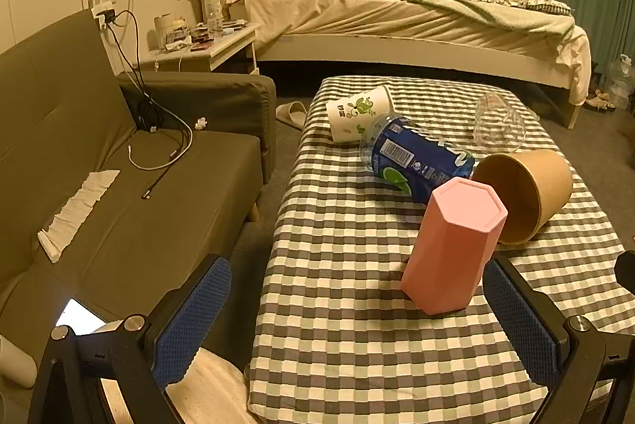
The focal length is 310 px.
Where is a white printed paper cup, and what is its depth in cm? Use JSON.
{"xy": [355, 113], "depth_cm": 36.9}
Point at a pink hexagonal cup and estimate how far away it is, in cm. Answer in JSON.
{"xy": [466, 215], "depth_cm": 18.3}
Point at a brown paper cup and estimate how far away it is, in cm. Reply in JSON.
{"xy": [530, 201], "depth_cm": 31.2}
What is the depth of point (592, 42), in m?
2.451
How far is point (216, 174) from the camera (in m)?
0.672
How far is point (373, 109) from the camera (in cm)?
36.8
